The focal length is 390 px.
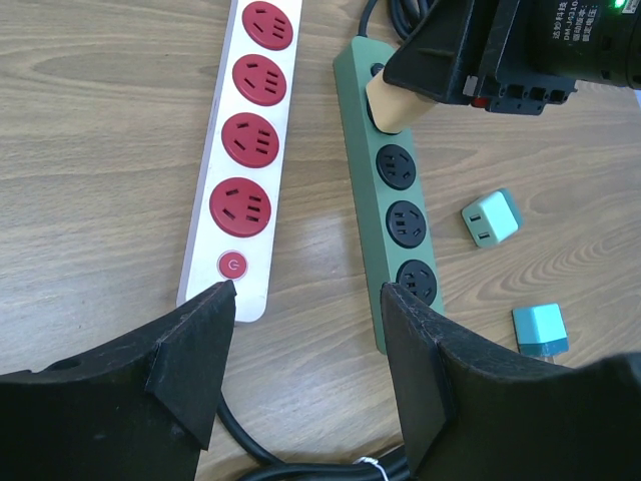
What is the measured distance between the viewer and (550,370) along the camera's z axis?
6.4 cm

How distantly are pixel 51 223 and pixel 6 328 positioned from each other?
0.06 m

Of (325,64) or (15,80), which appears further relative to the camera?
(325,64)

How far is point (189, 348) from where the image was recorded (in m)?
0.10

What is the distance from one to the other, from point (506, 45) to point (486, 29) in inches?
0.92

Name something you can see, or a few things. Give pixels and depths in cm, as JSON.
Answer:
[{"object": "glossy white strip", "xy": [249, 140], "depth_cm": 24.1}]

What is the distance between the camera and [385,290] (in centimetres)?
14.5

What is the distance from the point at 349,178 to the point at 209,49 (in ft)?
0.45

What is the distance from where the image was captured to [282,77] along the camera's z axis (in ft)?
0.87

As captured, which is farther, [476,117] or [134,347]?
[476,117]

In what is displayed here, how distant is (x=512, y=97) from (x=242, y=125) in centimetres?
15.4

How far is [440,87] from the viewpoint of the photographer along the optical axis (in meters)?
0.22

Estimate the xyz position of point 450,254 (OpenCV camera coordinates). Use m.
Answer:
(0.112, 0.007, 0.346)

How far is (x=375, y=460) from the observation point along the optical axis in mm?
247

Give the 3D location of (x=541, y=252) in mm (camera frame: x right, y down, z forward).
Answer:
(230, 6, 410)

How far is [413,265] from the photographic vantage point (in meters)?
0.28

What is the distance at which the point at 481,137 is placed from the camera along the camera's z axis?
403mm

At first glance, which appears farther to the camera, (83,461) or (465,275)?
(465,275)
